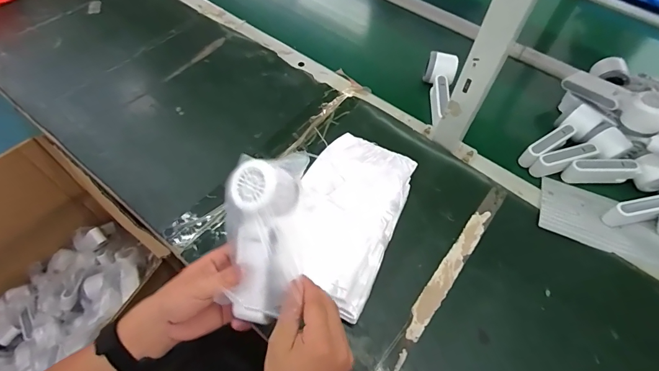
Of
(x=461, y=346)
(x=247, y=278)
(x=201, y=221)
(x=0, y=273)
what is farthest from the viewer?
(x=0, y=273)

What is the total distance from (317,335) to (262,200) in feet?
0.455

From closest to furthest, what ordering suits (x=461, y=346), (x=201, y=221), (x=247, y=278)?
(x=247, y=278) < (x=461, y=346) < (x=201, y=221)

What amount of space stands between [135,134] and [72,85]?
18.3 centimetres

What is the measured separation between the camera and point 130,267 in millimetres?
846

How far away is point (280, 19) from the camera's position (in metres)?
2.284

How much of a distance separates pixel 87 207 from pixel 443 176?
86.6 centimetres

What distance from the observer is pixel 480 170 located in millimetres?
588

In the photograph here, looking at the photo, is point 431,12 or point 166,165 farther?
point 431,12

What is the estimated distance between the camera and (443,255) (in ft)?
1.685

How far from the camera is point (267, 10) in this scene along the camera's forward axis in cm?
221.4

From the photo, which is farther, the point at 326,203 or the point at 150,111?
the point at 150,111

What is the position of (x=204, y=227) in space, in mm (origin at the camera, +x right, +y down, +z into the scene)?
(-184, 63, 522)

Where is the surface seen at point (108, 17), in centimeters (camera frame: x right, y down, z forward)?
(-49.4, -37.8, 79.4)

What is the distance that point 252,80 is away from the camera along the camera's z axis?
0.685 meters

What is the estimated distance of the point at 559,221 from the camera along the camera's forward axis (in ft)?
1.775

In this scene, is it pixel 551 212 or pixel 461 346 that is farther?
pixel 551 212

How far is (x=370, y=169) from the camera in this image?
534 mm

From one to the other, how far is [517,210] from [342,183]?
0.283m

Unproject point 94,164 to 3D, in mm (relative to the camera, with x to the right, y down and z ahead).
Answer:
(-387, -34, 584)

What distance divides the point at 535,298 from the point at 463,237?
0.119 metres

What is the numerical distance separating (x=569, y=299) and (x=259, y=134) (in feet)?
1.744

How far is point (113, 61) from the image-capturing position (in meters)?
0.713
